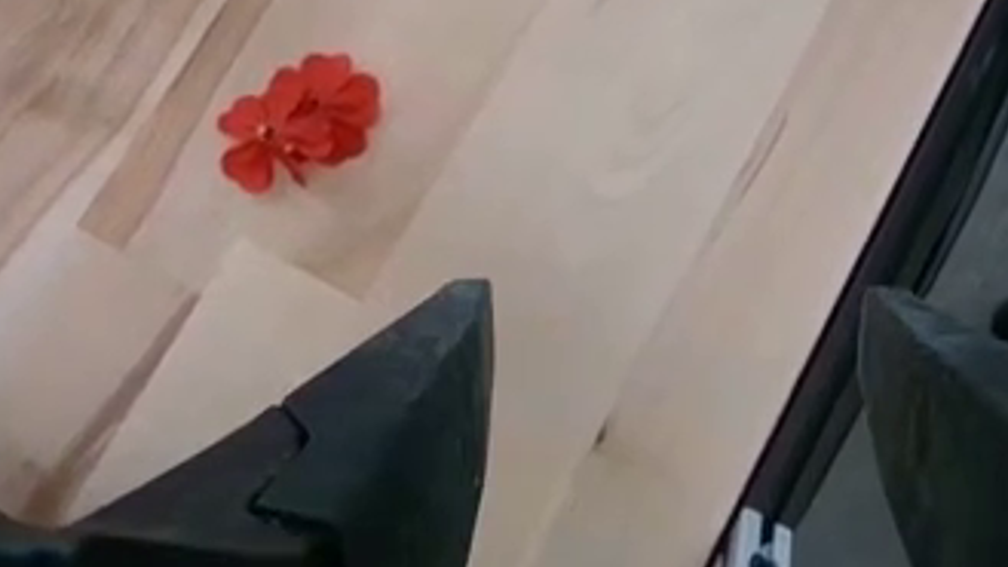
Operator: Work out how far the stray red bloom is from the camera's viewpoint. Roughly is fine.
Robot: 314 mm
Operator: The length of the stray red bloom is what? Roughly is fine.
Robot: 54 mm
